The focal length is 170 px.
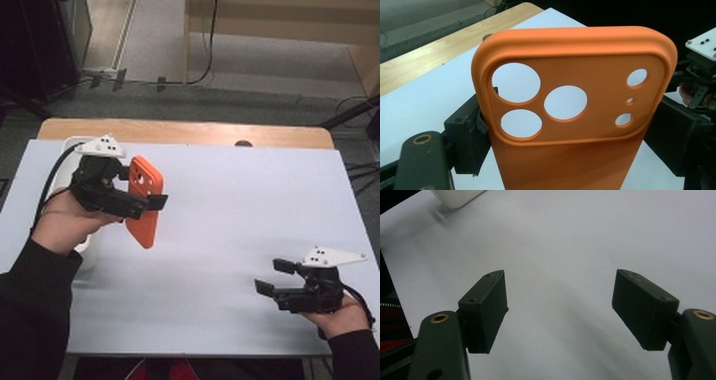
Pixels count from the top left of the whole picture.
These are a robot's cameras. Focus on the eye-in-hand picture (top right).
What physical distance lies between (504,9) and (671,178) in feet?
5.282

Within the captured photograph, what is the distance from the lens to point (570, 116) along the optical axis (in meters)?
0.335

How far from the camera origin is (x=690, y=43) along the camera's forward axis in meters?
0.265

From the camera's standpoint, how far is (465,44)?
0.435 m

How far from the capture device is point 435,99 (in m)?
0.308

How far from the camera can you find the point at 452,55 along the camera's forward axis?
15.95 inches

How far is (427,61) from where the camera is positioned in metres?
0.382

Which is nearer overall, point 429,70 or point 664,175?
point 664,175

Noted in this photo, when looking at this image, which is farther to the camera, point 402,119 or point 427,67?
point 427,67

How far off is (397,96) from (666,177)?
0.487 metres

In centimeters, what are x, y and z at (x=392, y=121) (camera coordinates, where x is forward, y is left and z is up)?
(27.2, 24.7, -4.3)

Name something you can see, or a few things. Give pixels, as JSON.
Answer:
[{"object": "case", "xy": [570, 71]}]

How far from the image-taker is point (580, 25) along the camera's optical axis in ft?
1.784

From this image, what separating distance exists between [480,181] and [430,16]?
1823 millimetres

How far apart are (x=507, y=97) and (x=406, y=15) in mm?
1781

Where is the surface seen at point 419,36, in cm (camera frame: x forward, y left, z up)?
(136.3, 102.5, 46.4)

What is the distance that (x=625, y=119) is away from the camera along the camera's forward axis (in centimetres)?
34.8
